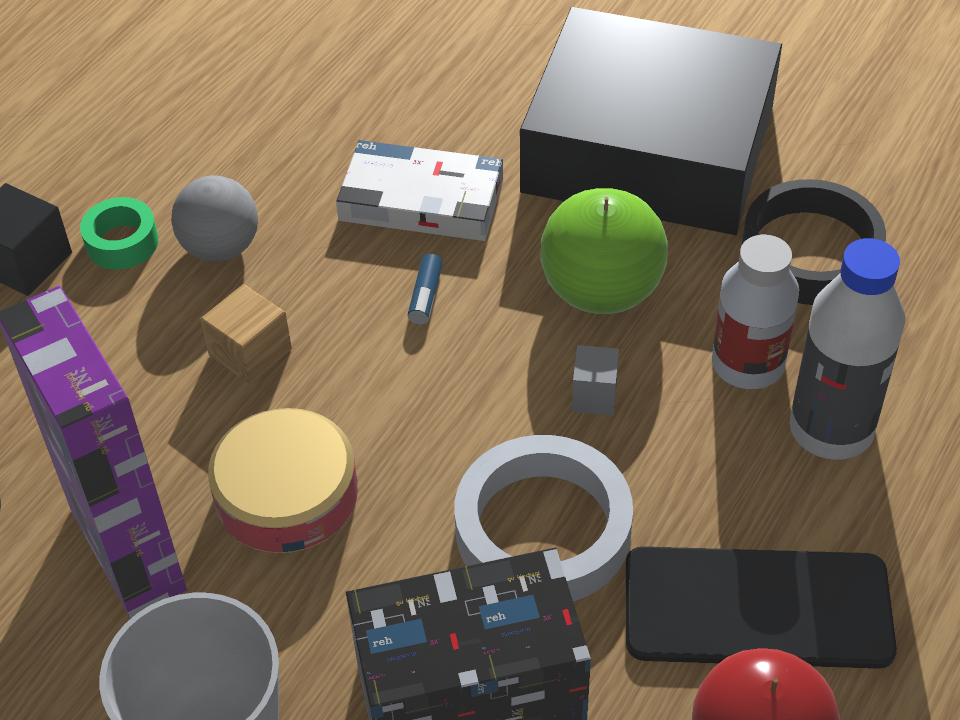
[INFO] the battery located at (425, 289) z-depth: 1.067 meters
[INFO] the phone located at (758, 605) vs the ball located at (214, 218) farther: the ball
[INFO] depth to point (10, 377): 1.047 meters
[INFO] measured depth of point (214, 524): 0.973 meters
[INFO] point (941, 474) camera distance: 0.984 meters
[INFO] depth at point (435, 271): 1.079 meters
